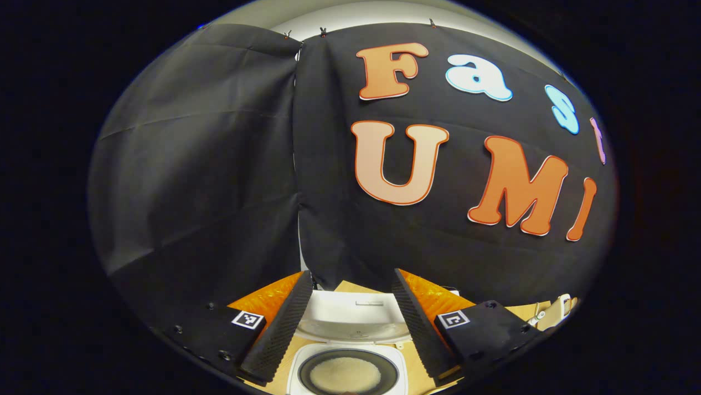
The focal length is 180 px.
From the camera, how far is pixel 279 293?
97 millimetres

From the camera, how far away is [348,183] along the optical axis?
2.442ft

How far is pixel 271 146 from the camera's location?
65.9cm

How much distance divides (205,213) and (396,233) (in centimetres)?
68.7

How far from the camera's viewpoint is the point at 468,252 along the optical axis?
19.17 inches

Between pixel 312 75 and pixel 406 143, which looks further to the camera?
pixel 312 75

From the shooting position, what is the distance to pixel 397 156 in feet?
1.859

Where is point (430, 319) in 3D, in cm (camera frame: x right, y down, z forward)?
(4.3, 7.3, 6.6)

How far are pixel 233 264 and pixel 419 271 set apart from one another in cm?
75.0

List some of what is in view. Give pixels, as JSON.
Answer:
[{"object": "rice cooker", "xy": [348, 353]}]

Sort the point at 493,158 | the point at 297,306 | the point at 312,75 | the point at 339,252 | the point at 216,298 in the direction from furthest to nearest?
the point at 339,252 → the point at 312,75 → the point at 216,298 → the point at 493,158 → the point at 297,306

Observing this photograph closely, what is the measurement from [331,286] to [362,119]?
108.5cm

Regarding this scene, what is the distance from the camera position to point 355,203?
0.737m

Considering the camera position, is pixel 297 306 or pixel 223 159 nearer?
pixel 297 306

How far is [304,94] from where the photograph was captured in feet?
2.229

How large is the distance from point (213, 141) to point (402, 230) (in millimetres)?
746

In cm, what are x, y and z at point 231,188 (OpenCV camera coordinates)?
(-41.9, -4.0, 52.0)

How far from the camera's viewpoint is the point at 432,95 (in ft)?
1.452
